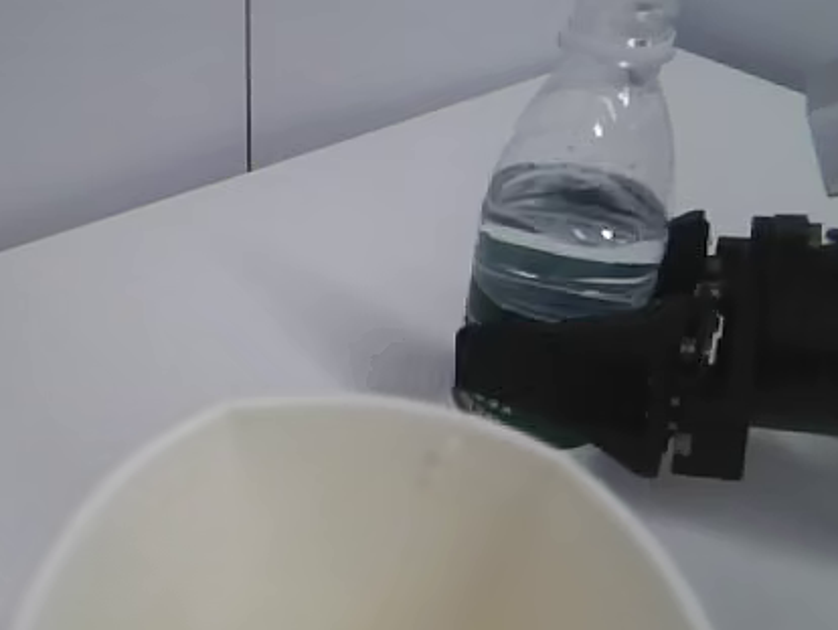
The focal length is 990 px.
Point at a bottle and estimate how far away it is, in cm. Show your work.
Pixel: (575, 205)
Edge pixels: (505, 151), (670, 174)
Span in the image = √((670 - 505)² + (174 - 151)²) = 167 px
True span ≈ 4.9 cm
Depth = focal length × true span / span in the image = 990 × 4.9 / 167 = 29.0 cm
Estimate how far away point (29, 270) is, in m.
0.47
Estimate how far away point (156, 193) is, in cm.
54.2
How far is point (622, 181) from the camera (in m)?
0.29
